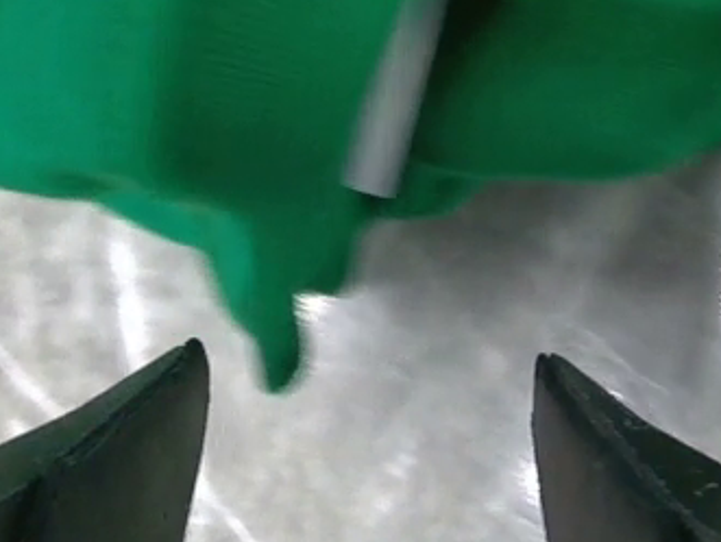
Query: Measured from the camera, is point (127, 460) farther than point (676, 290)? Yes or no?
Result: No.
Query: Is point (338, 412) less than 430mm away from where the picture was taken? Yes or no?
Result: Yes.
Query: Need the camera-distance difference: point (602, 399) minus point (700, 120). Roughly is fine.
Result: 20mm.
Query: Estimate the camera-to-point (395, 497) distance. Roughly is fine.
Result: 198mm.
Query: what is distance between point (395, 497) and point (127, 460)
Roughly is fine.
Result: 101mm.
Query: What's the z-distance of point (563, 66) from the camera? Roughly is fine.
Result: 96mm.
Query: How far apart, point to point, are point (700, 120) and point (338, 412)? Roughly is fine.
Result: 118mm.
